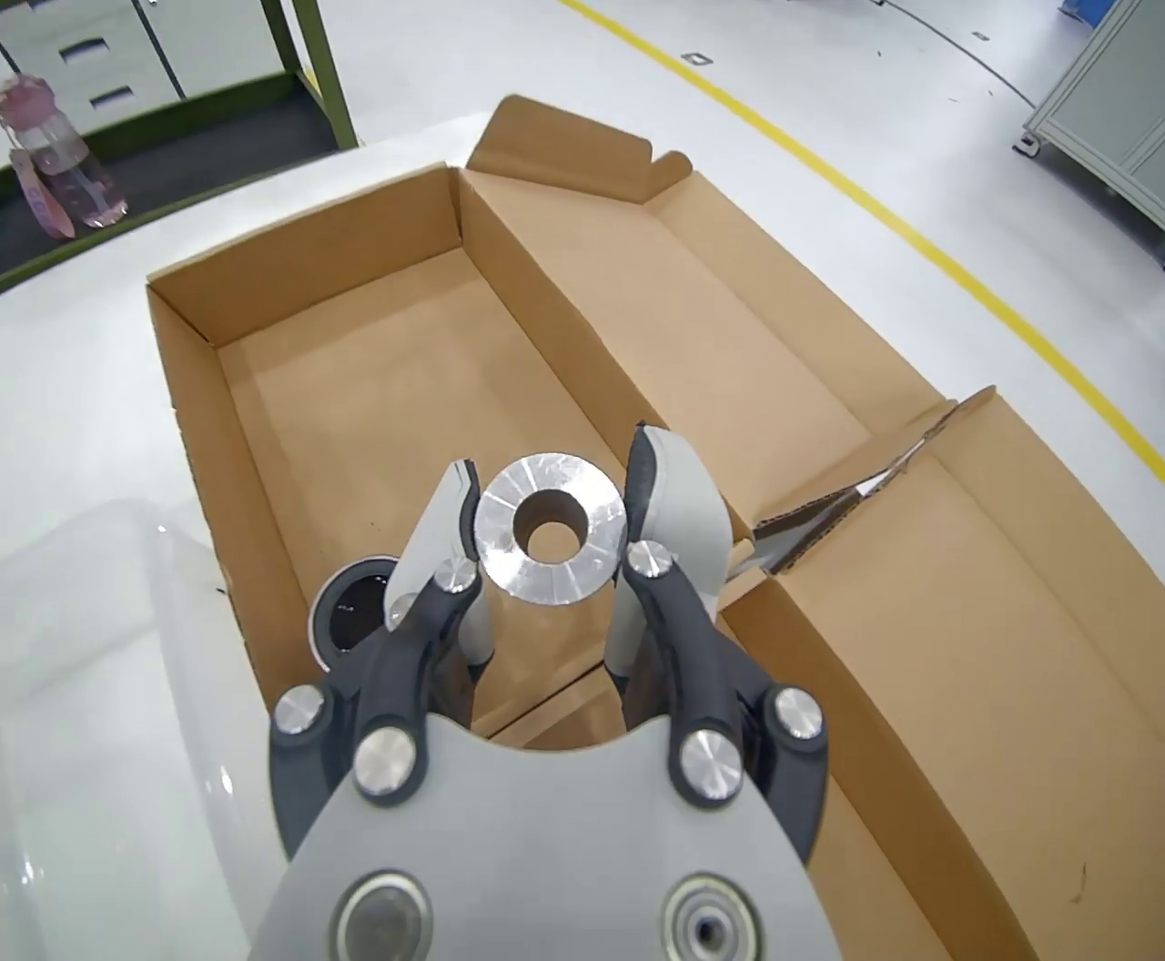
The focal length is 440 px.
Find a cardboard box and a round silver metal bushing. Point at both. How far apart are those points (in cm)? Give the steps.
Cardboard box: at (560, 291), depth ≈ 25.5 cm
Round silver metal bushing: at (540, 489), depth ≈ 11.3 cm
Gap in the image plane ≈ 10.7 cm
Depth gap = 25.5 − 11.3 = 14.2 cm
Total distance = √(gap in the image plane² + depth gap²) = √(10.7² + 14.2²) = 17.8 cm
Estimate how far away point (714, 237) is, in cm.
39.9
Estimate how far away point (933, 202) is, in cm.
152.8
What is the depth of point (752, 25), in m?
2.159
